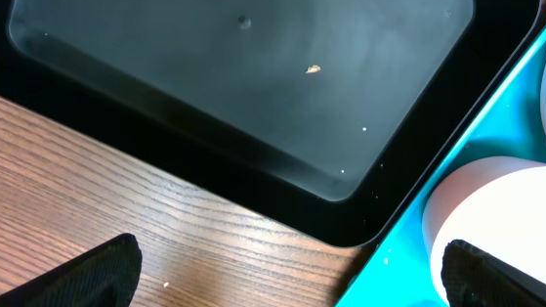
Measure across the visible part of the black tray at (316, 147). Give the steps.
Physical size ~ 24.5 cm
Edges: (21, 104), (477, 104)
Size in pixels = 477 - 21 = 456 px
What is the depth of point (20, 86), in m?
0.176
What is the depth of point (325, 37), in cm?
19.8
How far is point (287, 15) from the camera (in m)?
0.192
